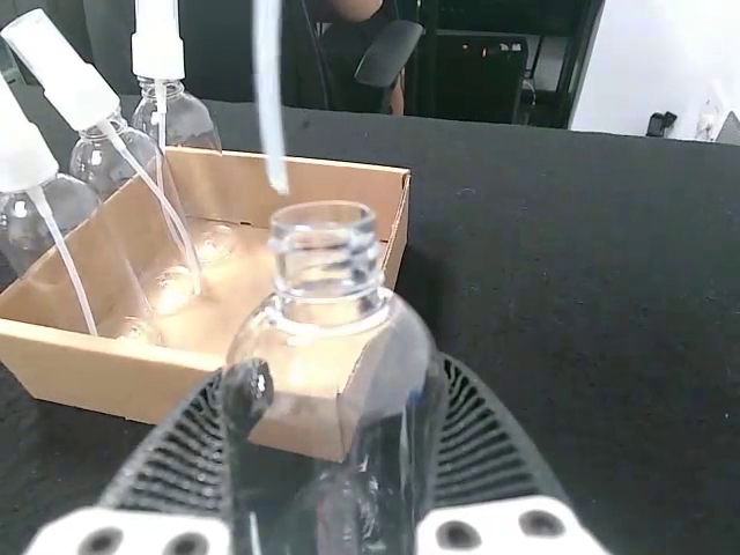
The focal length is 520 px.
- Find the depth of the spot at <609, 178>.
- Approximately 435 millimeters.
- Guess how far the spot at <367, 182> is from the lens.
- Estimated at 358 millimeters.
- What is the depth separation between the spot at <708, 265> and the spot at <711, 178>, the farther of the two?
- It's 74 millimeters farther away.
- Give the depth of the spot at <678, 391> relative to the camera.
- Depth: 283 millimeters.
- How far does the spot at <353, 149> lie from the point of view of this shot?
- 488 millimeters.
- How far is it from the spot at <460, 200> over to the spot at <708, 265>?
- Roughly 176 millimeters in a straight line.
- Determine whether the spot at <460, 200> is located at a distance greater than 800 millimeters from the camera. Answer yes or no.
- no
